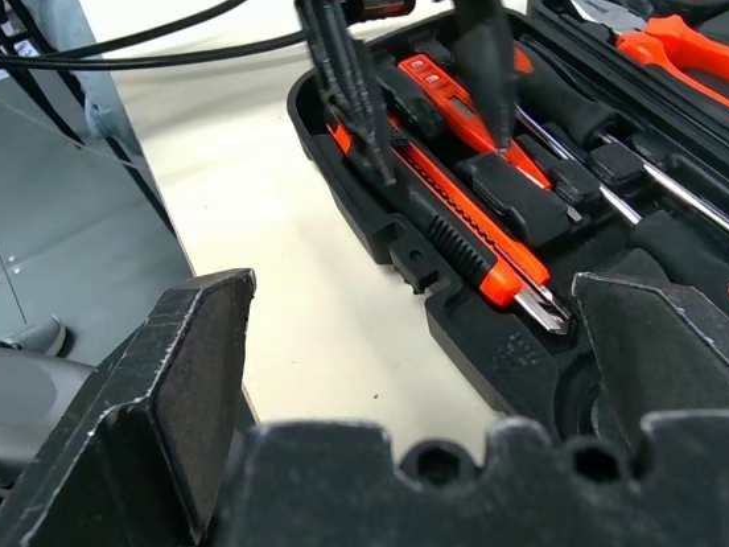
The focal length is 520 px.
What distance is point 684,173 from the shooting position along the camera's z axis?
216mm

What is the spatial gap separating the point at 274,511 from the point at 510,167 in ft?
0.65

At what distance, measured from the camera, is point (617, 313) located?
86 mm

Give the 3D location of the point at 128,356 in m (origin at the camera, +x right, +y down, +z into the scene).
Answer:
(-0.029, 0.010, 0.065)

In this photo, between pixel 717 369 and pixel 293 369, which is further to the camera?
pixel 293 369

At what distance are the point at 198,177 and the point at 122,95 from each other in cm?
8.5

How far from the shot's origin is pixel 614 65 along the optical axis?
9.54 inches

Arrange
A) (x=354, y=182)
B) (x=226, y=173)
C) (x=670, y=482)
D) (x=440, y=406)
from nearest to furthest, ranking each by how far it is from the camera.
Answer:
1. (x=670, y=482)
2. (x=440, y=406)
3. (x=354, y=182)
4. (x=226, y=173)

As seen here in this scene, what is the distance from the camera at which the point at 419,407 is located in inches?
7.42

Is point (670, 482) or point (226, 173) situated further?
point (226, 173)

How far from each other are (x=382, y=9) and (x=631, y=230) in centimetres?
13.4

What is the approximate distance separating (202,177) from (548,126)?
16.6cm

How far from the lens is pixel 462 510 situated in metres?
0.04

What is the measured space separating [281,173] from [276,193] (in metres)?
0.01

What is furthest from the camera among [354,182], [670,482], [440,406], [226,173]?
[226,173]

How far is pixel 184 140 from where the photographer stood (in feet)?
0.90

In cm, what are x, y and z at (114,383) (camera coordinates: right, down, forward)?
(-2.9, 1.3, 6.2)

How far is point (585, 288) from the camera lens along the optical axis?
0.327ft

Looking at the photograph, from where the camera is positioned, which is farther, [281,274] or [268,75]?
[268,75]

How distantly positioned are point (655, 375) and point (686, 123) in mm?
192

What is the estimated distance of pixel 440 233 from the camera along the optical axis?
0.661 ft

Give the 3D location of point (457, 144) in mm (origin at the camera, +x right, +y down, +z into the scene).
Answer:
(44, -60, 243)

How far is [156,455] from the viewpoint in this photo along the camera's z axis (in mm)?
61
